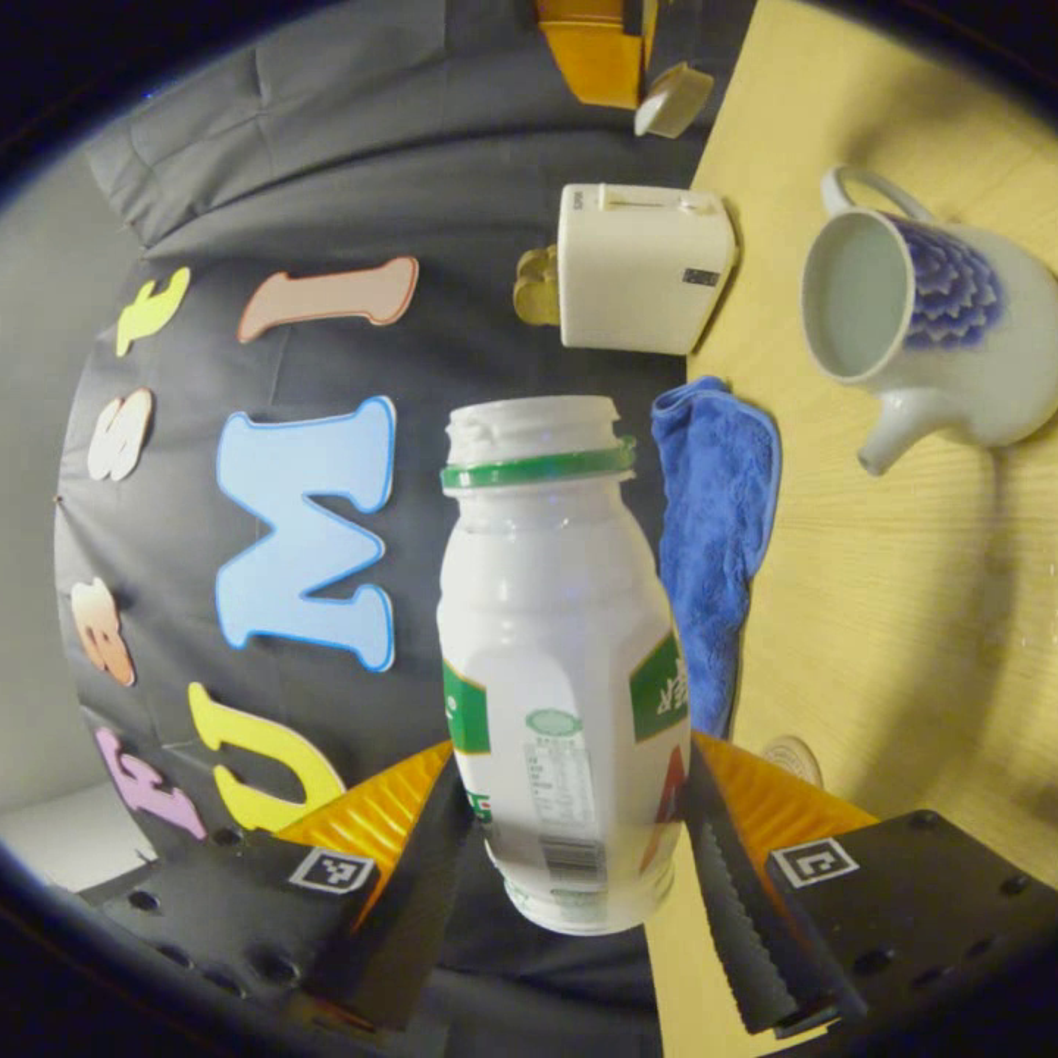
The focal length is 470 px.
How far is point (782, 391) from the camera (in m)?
0.296
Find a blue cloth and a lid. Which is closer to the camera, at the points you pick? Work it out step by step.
Blue cloth: pixel (720, 450), depth ≈ 38.3 cm
Lid: pixel (538, 438), depth ≈ 8.2 cm
Compare the depths: 8.2 < 38.3
Answer: lid
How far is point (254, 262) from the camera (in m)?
0.567
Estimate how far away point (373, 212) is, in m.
0.548
